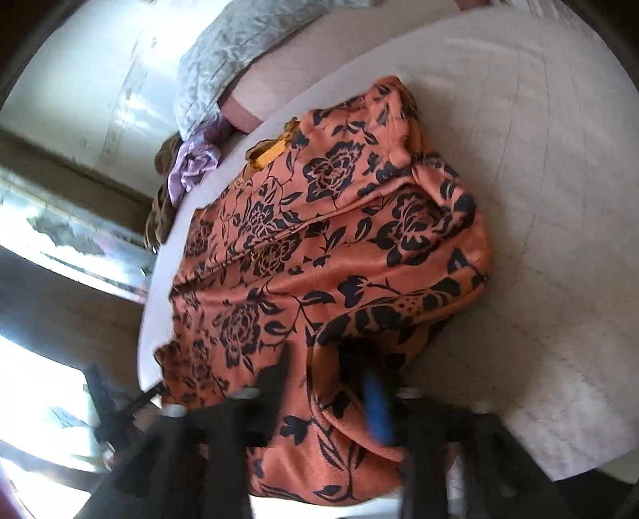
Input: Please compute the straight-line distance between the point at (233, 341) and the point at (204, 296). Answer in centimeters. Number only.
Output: 8.1
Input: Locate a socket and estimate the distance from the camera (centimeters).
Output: Socket not found
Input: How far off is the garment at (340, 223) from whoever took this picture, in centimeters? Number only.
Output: 20.2
